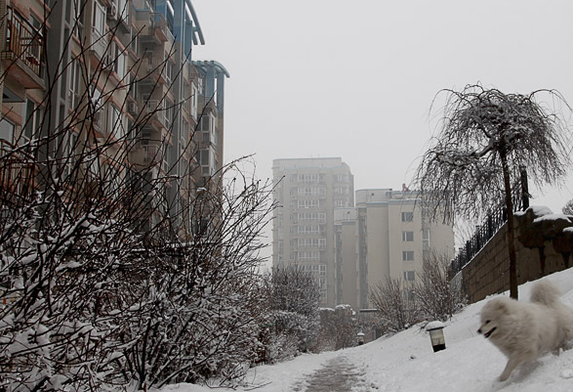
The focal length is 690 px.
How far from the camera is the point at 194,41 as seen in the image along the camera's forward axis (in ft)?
162

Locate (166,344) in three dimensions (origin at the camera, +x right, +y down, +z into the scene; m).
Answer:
(-1.76, 2.21, 10.71)

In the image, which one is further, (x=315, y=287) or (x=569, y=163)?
(x=315, y=287)

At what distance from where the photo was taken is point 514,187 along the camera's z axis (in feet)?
55.9

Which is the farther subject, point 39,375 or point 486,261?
point 486,261

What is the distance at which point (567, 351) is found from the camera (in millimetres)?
7280

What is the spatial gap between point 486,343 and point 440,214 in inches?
263

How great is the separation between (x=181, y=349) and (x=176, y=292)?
1.07 meters

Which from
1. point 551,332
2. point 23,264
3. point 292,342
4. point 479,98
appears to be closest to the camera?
point 23,264

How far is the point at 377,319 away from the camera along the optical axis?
41.7m

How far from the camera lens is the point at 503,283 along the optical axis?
736 inches

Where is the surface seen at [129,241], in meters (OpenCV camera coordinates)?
(-1.25, 0.36, 5.77)

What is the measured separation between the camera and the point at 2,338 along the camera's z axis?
185 inches

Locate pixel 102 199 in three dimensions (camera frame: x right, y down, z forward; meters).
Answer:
(-1.41, 0.02, 5.53)

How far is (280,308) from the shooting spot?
35.2 m

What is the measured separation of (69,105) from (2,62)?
6.40 metres

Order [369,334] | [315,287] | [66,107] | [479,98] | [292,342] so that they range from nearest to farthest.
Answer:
[479,98] < [66,107] < [292,342] < [315,287] < [369,334]

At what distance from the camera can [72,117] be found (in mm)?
5344

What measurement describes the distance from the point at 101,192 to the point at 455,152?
36.5 ft

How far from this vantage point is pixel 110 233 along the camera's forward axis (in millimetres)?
5446

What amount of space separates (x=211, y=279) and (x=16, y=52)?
9.66 meters

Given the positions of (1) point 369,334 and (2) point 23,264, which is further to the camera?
(1) point 369,334

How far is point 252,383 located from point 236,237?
3.39m
